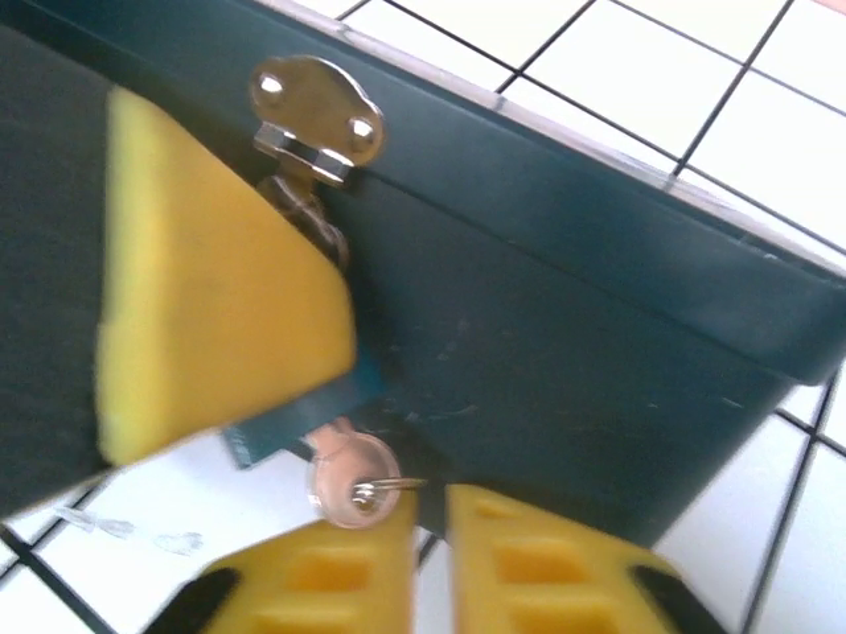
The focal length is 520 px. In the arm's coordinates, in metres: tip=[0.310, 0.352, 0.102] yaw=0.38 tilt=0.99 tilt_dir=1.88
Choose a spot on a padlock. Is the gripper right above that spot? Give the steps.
Padlock: pixel (269, 436)
Spot straight below the gripper: (404, 565)
Gap right in the picture ≈ -0.025 m
Gap up in the picture ≈ 0.005 m
Picture right, in the arm's axes = (cos(yaw), sin(yaw)) = (cos(0.38), sin(0.38)) = (0.929, 0.371)
Picture up, in the arm's axes = (-sin(yaw), cos(yaw)) = (-0.371, 0.929)
Move = gap right × picture right + gap up × picture up = -0.025 × (0.929, 0.371) + 0.005 × (-0.371, 0.929) = (-0.025, -0.005) m
Target = tip + move = (0.310, 0.352) + (-0.025, -0.005) = (0.285, 0.347) m
Length of the move = √((-0.025)² + (-0.005)²) = 0.025 m
Lined up (within 0.02 m)? 0.025 ≥ 0.02, so no
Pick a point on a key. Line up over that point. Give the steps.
Key: pixel (350, 482)
Spot straight below the gripper: (404, 565)
Gap right in the picture ≈ -0.014 m
Gap up in the picture ≈ 0.000 m
Picture right, in the arm's axes = (cos(yaw), sin(yaw)) = (cos(0.38), sin(0.38)) = (0.929, 0.371)
Picture up, in the arm's axes = (-sin(yaw), cos(yaw)) = (-0.371, 0.929)
Move = gap right × picture right + gap up × picture up = -0.014 × (0.929, 0.371) + 0.000 × (-0.371, 0.929) = (-0.013, -0.005) m
Target = tip + move = (0.310, 0.352) + (-0.013, -0.005) = (0.297, 0.347) m
Length of the move = √((-0.013)² + (-0.005)²) = 0.014 m
Lined up before moving (within 0.02 m)? 0.014 < 0.02, so yes
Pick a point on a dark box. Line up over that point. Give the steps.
Dark box: pixel (569, 317)
Spot straight below the gripper: (404, 565)
Gap right in the picture ≈ 0.018 m
Gap up in the picture ≈ 0.023 m
Picture right, in the arm's axes = (cos(yaw), sin(yaw)) = (cos(0.38), sin(0.38)) = (0.929, 0.371)
Picture up, in the arm's axes = (-sin(yaw), cos(yaw)) = (-0.371, 0.929)
Move = gap right × picture right + gap up × picture up = 0.018 × (0.929, 0.371) + 0.023 × (-0.371, 0.929) = (0.008, 0.028) m
Target = tip + move = (0.310, 0.352) + (0.008, 0.028) = (0.318, 0.380) m
Length of the move = √(0.008² + 0.028²) = 0.029 m
Lined up before moving (within 0.02 m)? 0.029 ≥ 0.02, so no
